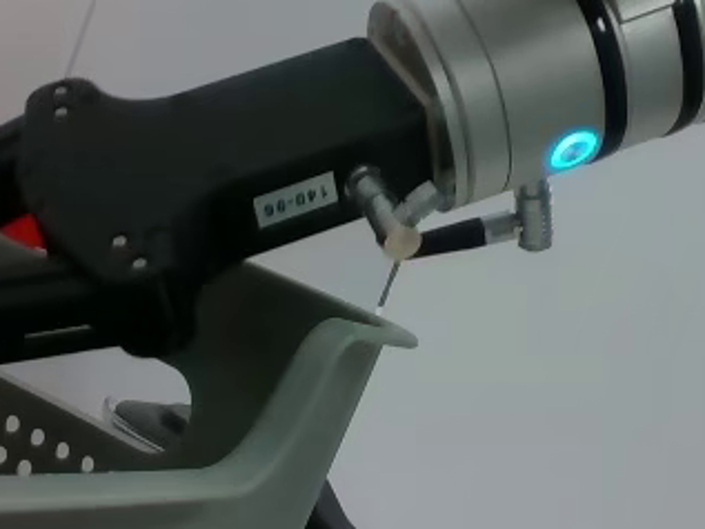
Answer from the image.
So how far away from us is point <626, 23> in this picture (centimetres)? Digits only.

34

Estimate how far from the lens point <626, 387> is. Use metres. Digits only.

0.84

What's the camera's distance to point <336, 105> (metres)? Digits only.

0.34

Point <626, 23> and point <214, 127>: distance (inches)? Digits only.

4

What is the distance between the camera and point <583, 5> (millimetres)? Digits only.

343

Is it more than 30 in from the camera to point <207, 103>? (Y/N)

N

